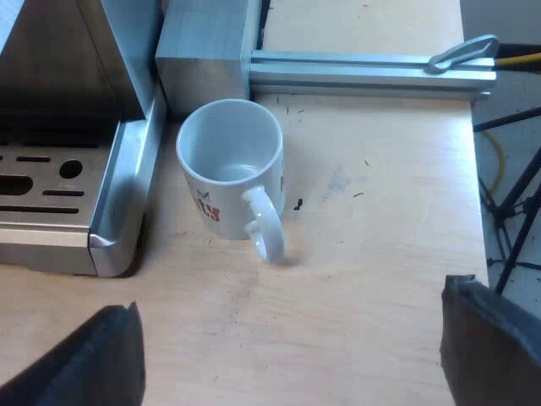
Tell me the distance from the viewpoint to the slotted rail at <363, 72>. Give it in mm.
~508 millimeters
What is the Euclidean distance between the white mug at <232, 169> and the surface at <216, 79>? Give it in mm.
~83 millimeters
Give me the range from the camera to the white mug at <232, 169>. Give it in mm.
~472 millimeters
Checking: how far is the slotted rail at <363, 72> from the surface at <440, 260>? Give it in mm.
~198 millimeters
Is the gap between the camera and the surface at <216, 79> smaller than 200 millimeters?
no
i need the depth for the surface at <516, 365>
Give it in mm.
~81 millimeters
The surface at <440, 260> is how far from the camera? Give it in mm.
~443 millimeters
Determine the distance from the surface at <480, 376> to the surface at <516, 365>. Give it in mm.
~13 millimeters
